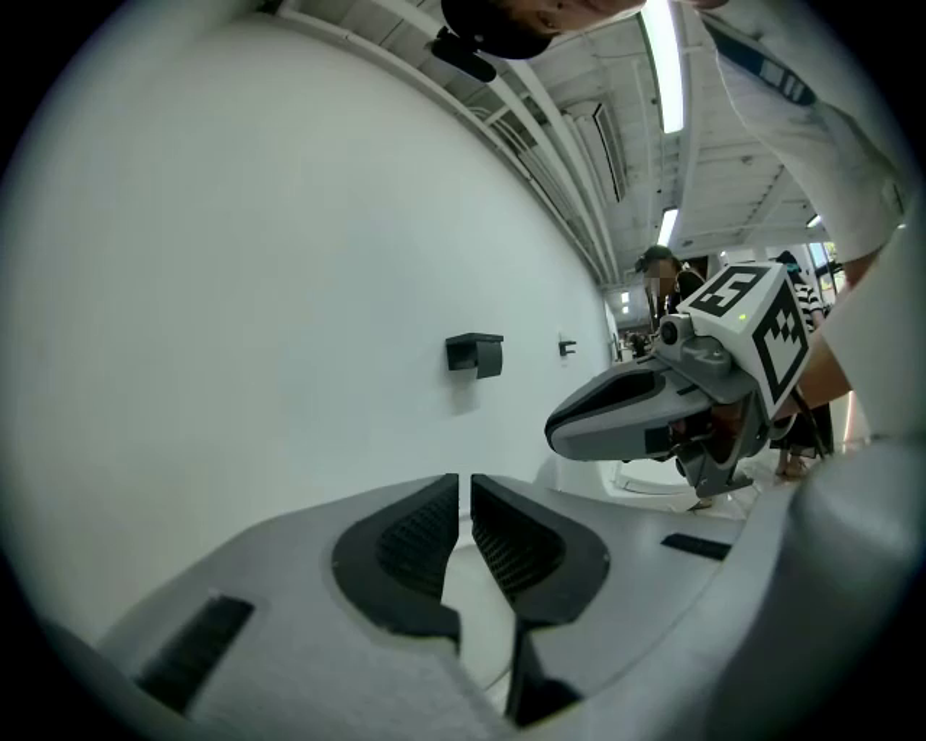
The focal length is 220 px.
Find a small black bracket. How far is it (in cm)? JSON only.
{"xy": [476, 355], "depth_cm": 60.8}
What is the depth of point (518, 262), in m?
1.139
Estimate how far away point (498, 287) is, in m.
0.937
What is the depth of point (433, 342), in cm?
62.8
